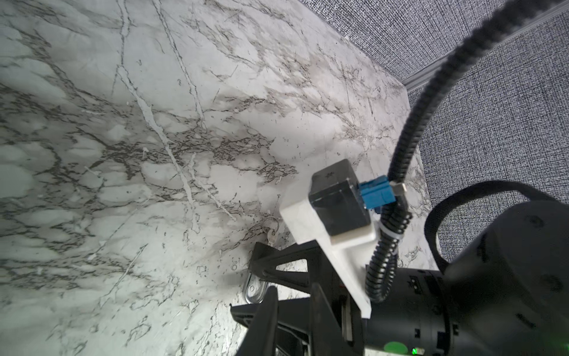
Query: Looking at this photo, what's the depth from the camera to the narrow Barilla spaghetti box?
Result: can't see any narrow Barilla spaghetti box
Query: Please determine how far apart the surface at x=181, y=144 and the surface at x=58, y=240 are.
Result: about 4.3 inches
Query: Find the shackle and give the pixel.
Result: x=255, y=289
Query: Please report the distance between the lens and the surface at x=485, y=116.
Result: about 23.4 inches
